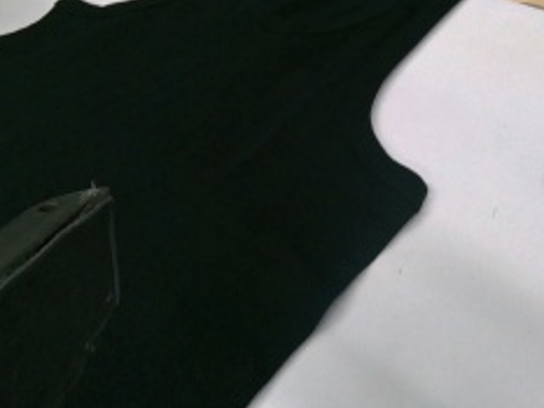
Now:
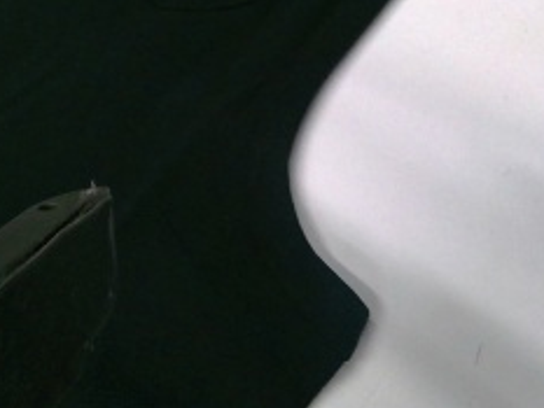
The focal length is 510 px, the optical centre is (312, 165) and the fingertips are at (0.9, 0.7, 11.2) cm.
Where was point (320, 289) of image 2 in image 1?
[395, 174]
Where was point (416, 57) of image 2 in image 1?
[445, 66]
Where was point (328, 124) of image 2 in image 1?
[391, 99]
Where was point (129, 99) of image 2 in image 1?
[256, 82]
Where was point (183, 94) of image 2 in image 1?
[294, 79]
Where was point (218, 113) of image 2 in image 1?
[320, 89]
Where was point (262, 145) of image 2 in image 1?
[352, 106]
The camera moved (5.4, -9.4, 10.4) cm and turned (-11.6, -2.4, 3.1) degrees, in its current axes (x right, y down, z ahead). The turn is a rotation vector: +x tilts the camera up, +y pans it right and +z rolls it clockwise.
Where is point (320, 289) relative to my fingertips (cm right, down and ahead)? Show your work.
Same point in image 1: (395, 174)
Lens distortion: small
With the camera's turn undone = (395, 174) rotated by (11.6, 2.4, -3.1) degrees = (416, 64)
Parallax in y = 64 − 289 = -225 px
Pixels from centre = 64 − 165 = -101 px
Depth = (focal length × move down − pixels from centre × move ahead) / parallax = (510 × (-9.4) − (-101) × 10.4) / (-225) = (-4794 − (-1050.4)) / (-225) = -3743.6 / (-225) = 16.6 cm
Right of the camera = (x − centre x) × depth / focal length = (320 − 312) × 16.6 / 510 = 0.3 cm
Down from the camera = (y − centre y) × depth / focal length = (289 − 165) × 16.6 / 510 = 4.0 cm
From the fingertips = (right, down, depth) − fingertips = (0.3, 4.0, 16.6) − (0.9, 0.7, 11.2) = (-0.6, 3.3, 5.4) cm
Would closing now pinch that exact spot? no
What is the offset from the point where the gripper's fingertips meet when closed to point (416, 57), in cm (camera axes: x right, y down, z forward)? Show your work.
Same point in image 1: (445, 66)
Lens distortion: small
With the camera's turn undone = (445, 66) rotated by (11.6, 2.4, -3.1) degrees = (469, -58)
Parallax in y = -58 − 57 = -115 px
Pixels from centre = -58 − 165 = -223 px
Depth = (focal length × move down − pixels from centre × move ahead) / parallax = (510 × (-9.4) − (-223) × 10.4) / (-115) = (-4794 − (-2319.2)) / (-115) = -2474.8 / (-115) = 21.5 cm
Right of the camera = (x − centre x) × depth / focal length = (416 − 312) × 21.5 / 510 = 4.4 cm
Down from the camera = (y − centre y) × depth / focal length = (57 − 165) × 21.5 / 510 = -4.6 cm
From the fingertips = (right, down, depth) − fingertips = (4.4, -4.6, 21.5) − (0.9, 0.7, 11.2) = (3.5, -5.3, 10.3) cm
Would closing now pinch that exact spot? no
